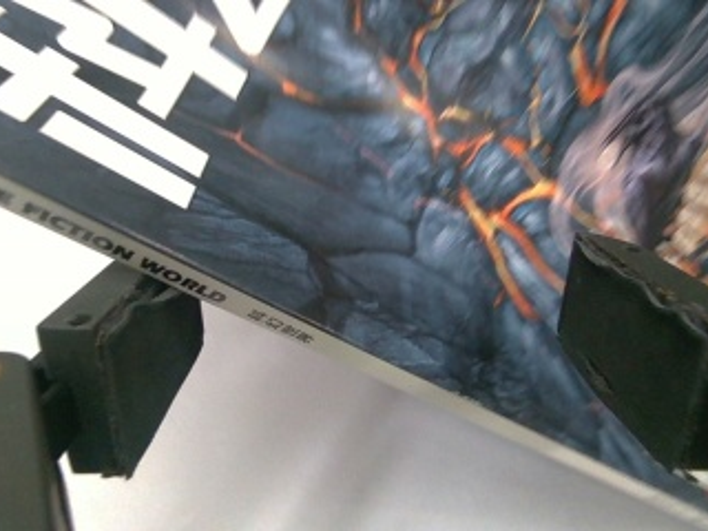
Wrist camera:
camera to the spot at pixel (x=144, y=467) longer than camera to the spot at pixel (x=602, y=262)?
yes

Which is nearer to us in this shot, the spot at pixel (x=509, y=242) or the spot at pixel (x=310, y=138)?
spot at pixel (x=310, y=138)

Tell me the distance from the camera to the spot at pixel (x=509, y=189). Report lengths in centimetres. Just the number.
12

checking depth order, the spot at pixel (x=450, y=304) or the spot at pixel (x=96, y=459) nearer the camera?
spot at pixel (x=96, y=459)

